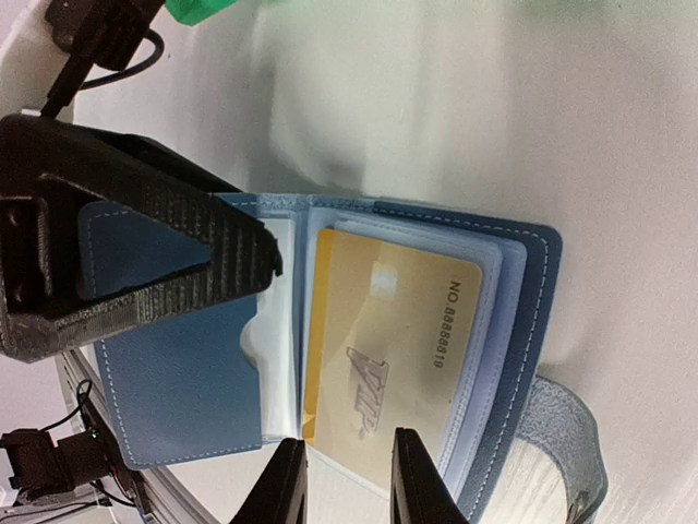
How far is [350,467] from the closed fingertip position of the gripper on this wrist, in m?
0.042

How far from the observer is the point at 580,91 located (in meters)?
0.076

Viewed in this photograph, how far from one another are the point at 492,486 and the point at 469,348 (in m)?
0.053

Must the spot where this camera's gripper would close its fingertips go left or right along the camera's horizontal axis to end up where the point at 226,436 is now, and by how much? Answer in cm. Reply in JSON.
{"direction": "left", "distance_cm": 4.3}

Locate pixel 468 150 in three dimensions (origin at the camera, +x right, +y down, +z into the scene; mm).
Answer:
(36, -32, 98)

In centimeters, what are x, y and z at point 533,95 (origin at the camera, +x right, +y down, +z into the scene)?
(5.1, -4.4, 8.4)

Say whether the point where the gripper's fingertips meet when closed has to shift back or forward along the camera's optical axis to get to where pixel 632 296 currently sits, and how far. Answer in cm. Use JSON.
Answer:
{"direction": "back", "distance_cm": 1.9}

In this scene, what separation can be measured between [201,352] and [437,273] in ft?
0.263

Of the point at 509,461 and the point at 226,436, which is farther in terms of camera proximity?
the point at 226,436

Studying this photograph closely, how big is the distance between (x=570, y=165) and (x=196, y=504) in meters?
0.338

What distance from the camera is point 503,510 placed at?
10.1 cm

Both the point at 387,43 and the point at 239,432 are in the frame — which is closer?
the point at 387,43

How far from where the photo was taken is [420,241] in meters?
0.100

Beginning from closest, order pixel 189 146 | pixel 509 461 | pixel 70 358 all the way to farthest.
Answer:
pixel 509 461, pixel 189 146, pixel 70 358

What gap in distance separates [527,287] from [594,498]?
0.238 feet

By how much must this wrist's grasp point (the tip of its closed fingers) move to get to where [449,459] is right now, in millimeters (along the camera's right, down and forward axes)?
(34, 8, 8)

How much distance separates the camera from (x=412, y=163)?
10.9 cm

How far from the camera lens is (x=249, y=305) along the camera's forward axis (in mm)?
126

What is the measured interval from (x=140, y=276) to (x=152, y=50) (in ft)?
0.696

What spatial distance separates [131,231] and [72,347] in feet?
0.115

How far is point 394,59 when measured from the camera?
107mm

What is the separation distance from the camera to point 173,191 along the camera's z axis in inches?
3.19

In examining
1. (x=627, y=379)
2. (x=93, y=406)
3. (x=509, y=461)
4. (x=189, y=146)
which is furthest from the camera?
(x=93, y=406)

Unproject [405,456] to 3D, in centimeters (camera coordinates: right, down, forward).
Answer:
(1.5, 4.5, 7.8)

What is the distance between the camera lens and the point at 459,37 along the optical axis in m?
0.093

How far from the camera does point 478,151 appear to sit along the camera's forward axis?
9.6 cm

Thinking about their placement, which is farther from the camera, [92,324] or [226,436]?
[226,436]
